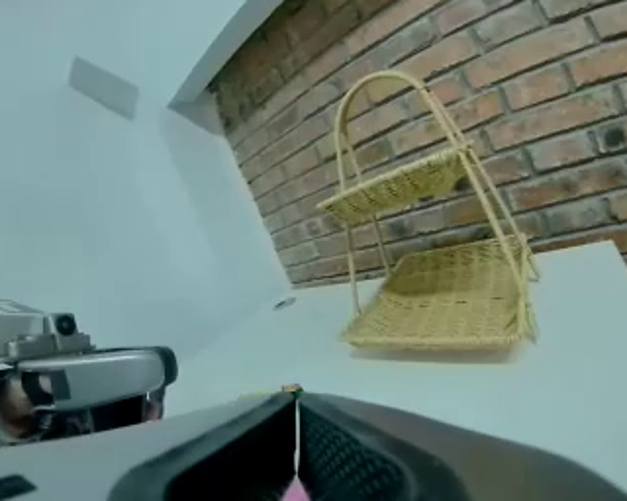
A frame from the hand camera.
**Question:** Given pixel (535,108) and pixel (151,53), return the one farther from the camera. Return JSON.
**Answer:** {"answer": "pixel (151,53)"}

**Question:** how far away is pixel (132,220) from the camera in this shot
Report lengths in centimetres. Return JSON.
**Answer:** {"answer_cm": 68.1}

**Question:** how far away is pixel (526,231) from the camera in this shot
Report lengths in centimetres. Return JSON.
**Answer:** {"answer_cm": 50.0}

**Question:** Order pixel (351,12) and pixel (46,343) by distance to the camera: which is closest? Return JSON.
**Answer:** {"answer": "pixel (46,343)"}

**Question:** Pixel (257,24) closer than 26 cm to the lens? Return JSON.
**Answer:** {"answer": false}

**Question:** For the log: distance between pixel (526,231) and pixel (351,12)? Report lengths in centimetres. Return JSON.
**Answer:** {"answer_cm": 57.0}

